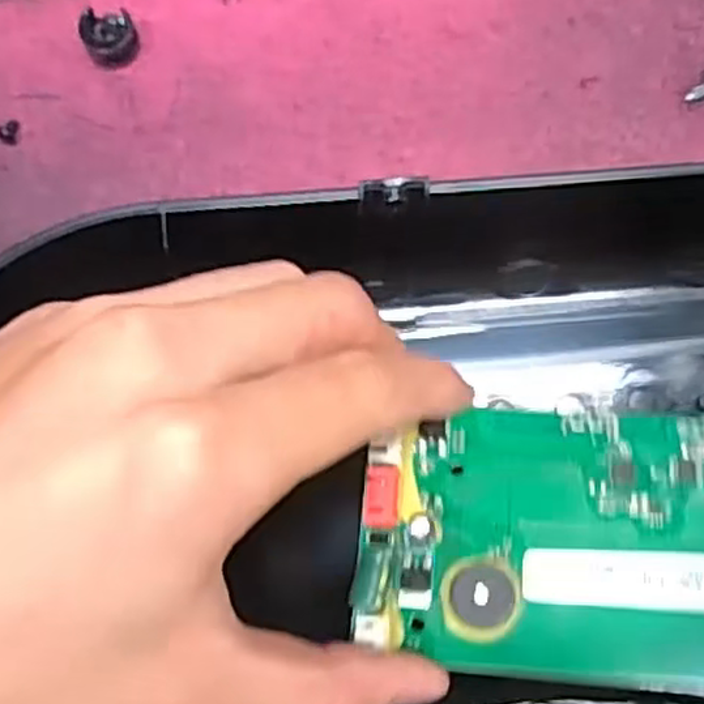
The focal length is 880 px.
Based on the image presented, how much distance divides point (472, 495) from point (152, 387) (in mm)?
84

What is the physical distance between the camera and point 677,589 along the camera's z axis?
0.602ft

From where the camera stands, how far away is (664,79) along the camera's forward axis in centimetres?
26.2

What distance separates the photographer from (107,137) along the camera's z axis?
25.3 centimetres

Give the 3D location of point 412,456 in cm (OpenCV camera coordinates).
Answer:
(1.4, 2.5, 20.2)

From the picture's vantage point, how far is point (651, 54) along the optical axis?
262mm

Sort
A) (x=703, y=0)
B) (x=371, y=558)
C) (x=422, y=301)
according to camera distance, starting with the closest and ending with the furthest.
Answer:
(x=371, y=558) < (x=422, y=301) < (x=703, y=0)

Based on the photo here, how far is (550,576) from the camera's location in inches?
7.37

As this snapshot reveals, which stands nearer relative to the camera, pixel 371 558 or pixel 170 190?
pixel 371 558

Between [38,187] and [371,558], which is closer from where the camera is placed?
[371,558]

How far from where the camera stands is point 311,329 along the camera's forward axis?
0.572ft

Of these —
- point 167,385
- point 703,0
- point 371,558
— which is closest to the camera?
point 167,385

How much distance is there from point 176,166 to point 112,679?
5.76 inches

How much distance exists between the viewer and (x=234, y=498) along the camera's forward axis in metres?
0.15

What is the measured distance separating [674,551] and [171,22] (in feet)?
0.64

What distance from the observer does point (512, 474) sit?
199mm

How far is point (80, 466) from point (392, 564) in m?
0.08

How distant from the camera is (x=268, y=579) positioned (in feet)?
0.58

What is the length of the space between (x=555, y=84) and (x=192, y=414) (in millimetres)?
165

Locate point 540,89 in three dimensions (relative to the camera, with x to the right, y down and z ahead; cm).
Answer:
(5.2, -7.1, 25.8)

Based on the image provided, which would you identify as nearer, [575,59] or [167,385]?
[167,385]

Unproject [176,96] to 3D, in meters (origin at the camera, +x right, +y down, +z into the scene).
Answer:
(-0.048, -0.069, 0.256)

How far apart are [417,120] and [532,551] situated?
128mm
